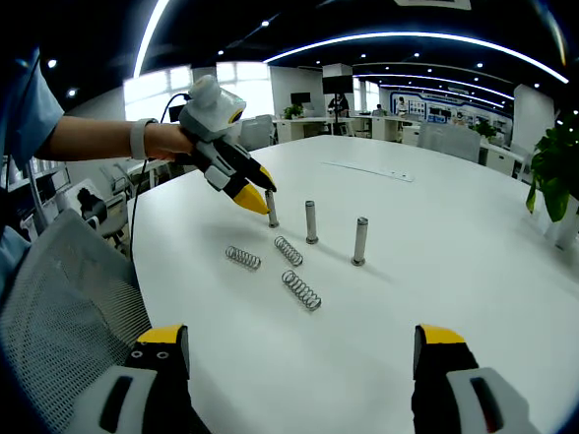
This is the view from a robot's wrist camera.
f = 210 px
Estimate the distance from the camera to the spot at (x=420, y=318). (in centimeters)
Estimated at 15.5 cm.
How far away does the spot at (x=322, y=255) sit from the point where this was shot? (in centimeters)
Maybe 25.9 cm.
Compute the norm of the vector from the spot at (x=293, y=346) to the spot at (x=420, y=318). (in centimeters)
Straight line: 12.5 cm.
How far is the spot at (x=393, y=362) from the spot at (x=344, y=219)? (in centimeters)
The distance is about 23.6 cm.
Where along the depth axis is the spot at (x=334, y=353), counting from the camera? (in centimeters)
About 14.3 cm.
Range to the spot at (x=293, y=346)? (in centimeters)
Estimated at 15.4 cm.
